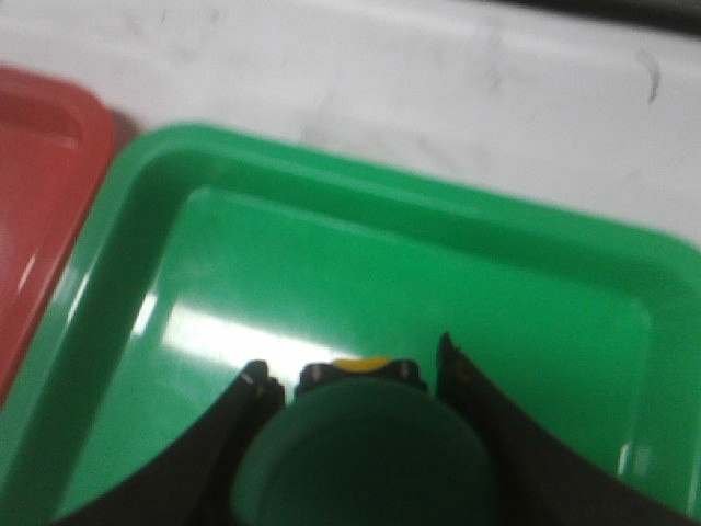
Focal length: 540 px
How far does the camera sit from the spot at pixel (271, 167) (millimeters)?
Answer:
228 mm
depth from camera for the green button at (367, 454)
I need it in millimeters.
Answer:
73 mm
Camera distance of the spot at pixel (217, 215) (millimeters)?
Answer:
255 mm
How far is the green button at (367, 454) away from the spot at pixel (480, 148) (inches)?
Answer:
8.0 in
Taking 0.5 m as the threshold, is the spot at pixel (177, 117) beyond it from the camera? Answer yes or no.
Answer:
no
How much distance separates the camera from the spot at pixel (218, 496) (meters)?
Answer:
0.072 m
